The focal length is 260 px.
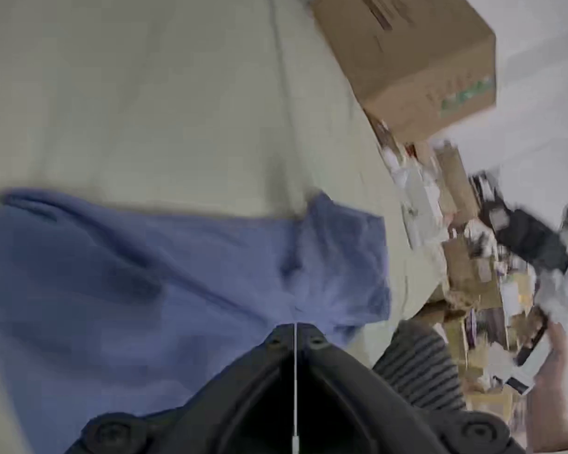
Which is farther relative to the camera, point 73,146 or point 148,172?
point 148,172

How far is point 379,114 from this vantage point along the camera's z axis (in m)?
0.815

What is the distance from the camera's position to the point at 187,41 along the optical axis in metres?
0.262

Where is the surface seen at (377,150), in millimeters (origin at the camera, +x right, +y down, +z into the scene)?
(260, -213, 692)

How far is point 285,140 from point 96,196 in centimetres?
25.7

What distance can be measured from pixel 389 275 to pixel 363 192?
6.68 inches

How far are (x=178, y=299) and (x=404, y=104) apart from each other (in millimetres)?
902

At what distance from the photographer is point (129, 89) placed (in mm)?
191

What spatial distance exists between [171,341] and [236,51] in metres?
0.377

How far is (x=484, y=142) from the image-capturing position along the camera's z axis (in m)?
2.053

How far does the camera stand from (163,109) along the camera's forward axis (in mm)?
216

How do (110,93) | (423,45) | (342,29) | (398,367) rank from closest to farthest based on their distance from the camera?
(110,93) → (398,367) → (423,45) → (342,29)

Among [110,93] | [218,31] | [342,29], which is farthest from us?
[342,29]

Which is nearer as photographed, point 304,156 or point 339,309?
point 339,309

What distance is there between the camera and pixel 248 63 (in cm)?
34.5

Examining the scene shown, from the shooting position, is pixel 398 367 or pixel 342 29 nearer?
pixel 398 367

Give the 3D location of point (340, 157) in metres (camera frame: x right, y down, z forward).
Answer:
(0.105, -0.129, 0.474)

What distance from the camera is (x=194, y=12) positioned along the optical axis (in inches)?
11.35

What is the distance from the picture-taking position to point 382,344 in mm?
380

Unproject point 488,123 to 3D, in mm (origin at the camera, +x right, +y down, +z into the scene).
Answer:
(1896, -952, 1846)

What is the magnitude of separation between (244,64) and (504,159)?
129.05 inches

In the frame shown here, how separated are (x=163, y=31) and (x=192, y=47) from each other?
0.143 feet

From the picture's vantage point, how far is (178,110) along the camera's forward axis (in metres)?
0.229
